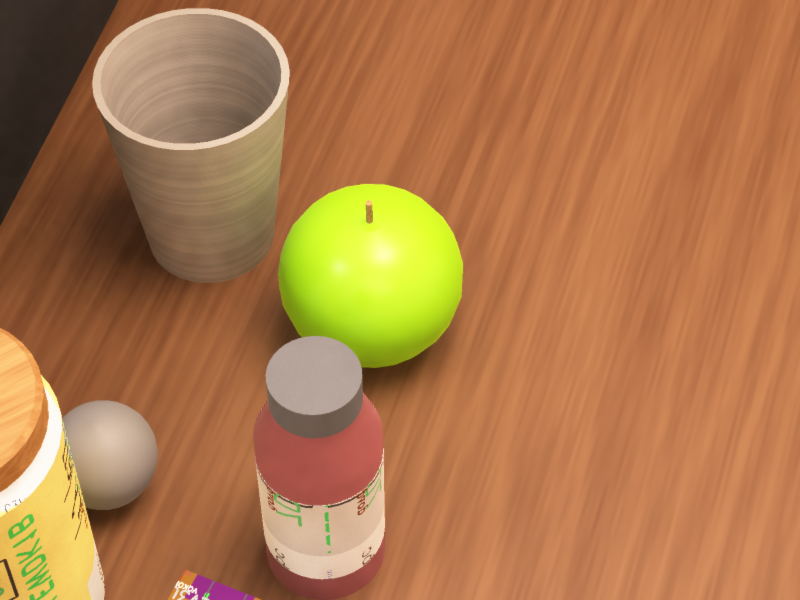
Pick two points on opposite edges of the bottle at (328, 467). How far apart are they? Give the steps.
Real size ≈ 4.1 cm
Edges: (257, 470), (383, 465)
Size in the image = sqrt((383 - 257)^2 + (470 - 465)^2) = 126 px
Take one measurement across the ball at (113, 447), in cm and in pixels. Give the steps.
Real size ≈ 3.8 cm
Edges: (101, 400), (128, 503)
Size in the image = sqrt((128 - 101)^2 + (503 - 400)^2) = 106 px
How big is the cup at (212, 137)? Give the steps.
Real size ≈ 10.5 cm
Edges: (165, 12), (259, 262)
Size in the image = sqrt((259 - 165)^2 + (262 - 12)^2) = 267 px
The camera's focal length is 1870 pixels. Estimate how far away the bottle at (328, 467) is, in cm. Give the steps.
Distance from the camera = focal length * real size / size in the image = 1870 * 4.1 / 126 = 60.8 cm
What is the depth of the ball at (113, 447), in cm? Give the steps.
Distance from the camera = focal length * real size / size in the image = 1870 * 3.8 / 106 = 67.0 cm
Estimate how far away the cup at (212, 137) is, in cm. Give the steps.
Distance from the camera = focal length * real size / size in the image = 1870 * 10.5 / 267 = 73.5 cm
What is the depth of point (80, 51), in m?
0.79
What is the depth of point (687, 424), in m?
0.70
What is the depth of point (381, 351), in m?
0.68
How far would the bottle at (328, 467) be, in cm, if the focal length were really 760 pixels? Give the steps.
Distance from the camera = focal length * real size / size in the image = 760 * 4.1 / 126 = 24.7 cm
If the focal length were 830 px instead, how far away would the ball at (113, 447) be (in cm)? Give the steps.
Distance from the camera = focal length * real size / size in the image = 830 * 3.8 / 106 = 29.8 cm
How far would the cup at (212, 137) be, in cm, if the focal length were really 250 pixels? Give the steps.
Distance from the camera = focal length * real size / size in the image = 250 * 10.5 / 267 = 9.8 cm
